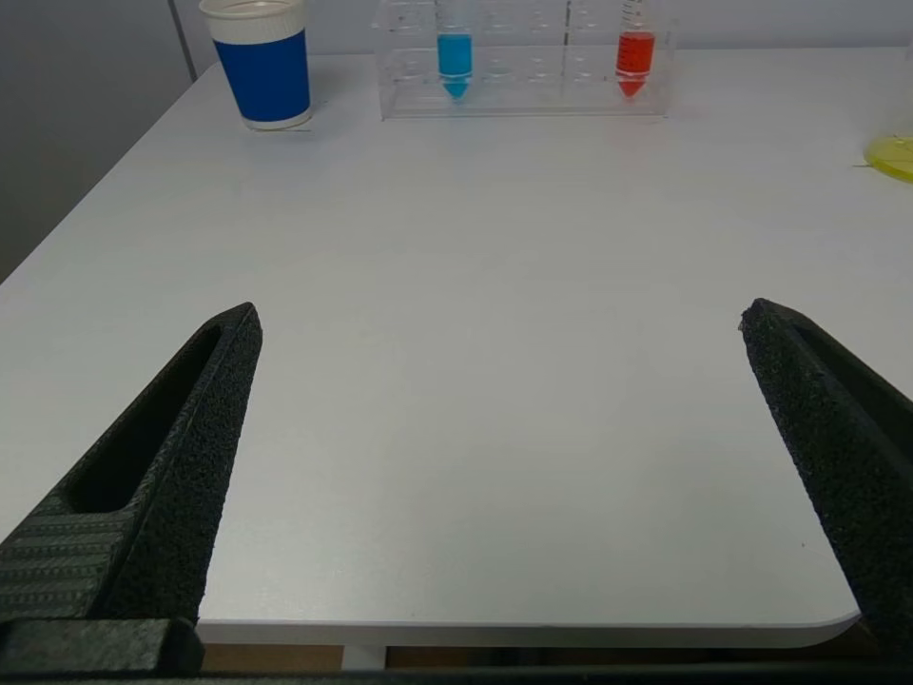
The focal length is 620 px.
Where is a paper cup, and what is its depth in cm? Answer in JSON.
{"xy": [279, 91], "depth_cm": 50.2}
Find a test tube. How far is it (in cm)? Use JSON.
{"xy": [456, 34], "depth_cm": 49.6}
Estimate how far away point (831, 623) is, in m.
0.210
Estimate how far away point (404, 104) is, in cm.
54.3
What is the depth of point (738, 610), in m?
0.214
